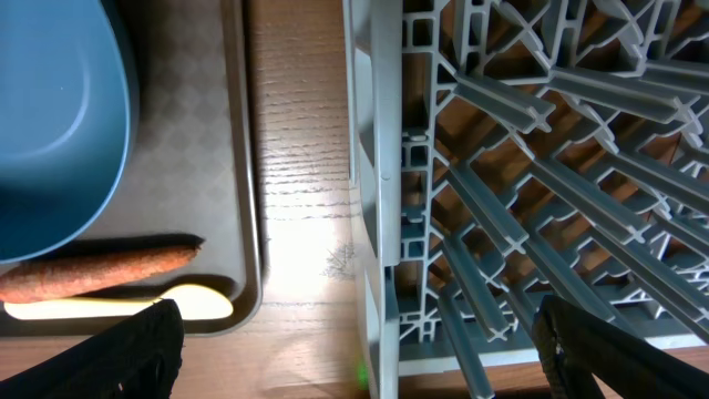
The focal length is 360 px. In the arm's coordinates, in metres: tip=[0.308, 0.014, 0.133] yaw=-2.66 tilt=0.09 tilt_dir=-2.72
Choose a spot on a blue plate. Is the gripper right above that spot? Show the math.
Blue plate: at (68, 67)
Spot straight below the gripper: (332, 155)
Gap right in the image ≈ -0.139 m
Gap up in the image ≈ 0.053 m
Image right, in the arm's axes = (cos(yaw), sin(yaw)) = (cos(-2.66), sin(-2.66)) = (-0.886, -0.463)
Image up, in the arm's axes = (-sin(yaw), cos(yaw)) = (0.463, -0.886)
Move = gap right × image right + gap up × image up = -0.139 × (-0.886, -0.463) + 0.053 × (0.463, -0.886) = (0.148, 0.017) m
New position = tip + move = (0.308, 0.014) + (0.148, 0.017) = (0.456, 0.031) m
Length of the move = √(0.148² + 0.017²) = 0.149 m
Lined up (within 0.02 m)? 0.149 ≥ 0.02, so no
